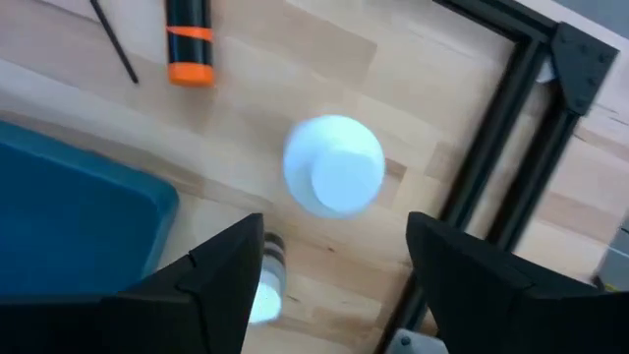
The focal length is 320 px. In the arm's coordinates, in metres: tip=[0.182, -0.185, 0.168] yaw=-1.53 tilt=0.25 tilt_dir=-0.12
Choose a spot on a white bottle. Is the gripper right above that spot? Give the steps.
White bottle: at (332, 148)
Going straight down, the gripper lands at: (338, 215)
Offset right in the picture: about -0.003 m
Offset up in the picture: about 0.026 m
Picture right, in the arm's axes = (cos(yaw), sin(yaw)) = (cos(-1.53), sin(-1.53)) = (0.041, -0.999)
Picture up, in the arm's axes = (-sin(yaw), cos(yaw)) = (0.999, 0.041)
Move = offset right * picture right + offset up * picture up = -0.003 * (0.041, -0.999) + 0.026 * (0.999, 0.041) = (0.026, 0.004) m
Goal = tip + move = (0.182, -0.185) + (0.026, 0.004) = (0.208, -0.181) m
Distance to move = sqrt(0.026^2 + 0.004^2) = 0.026 m
Lined up (within 0.02 m)? 0.026 >= 0.02, so no
